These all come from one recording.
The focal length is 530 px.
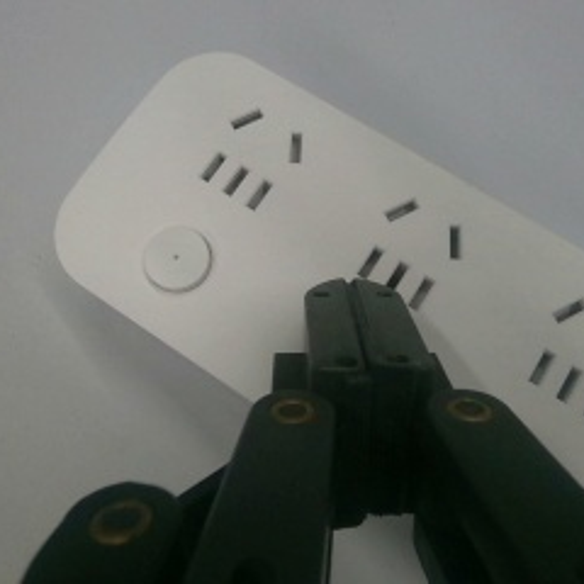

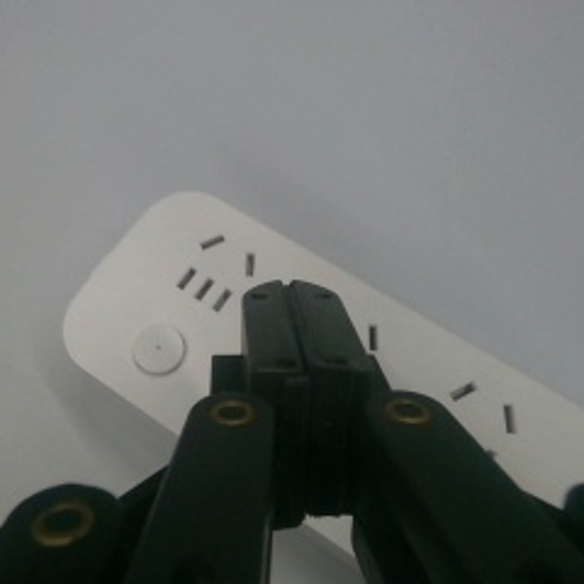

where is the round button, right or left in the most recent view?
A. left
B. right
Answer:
A
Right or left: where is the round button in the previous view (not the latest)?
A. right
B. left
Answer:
B
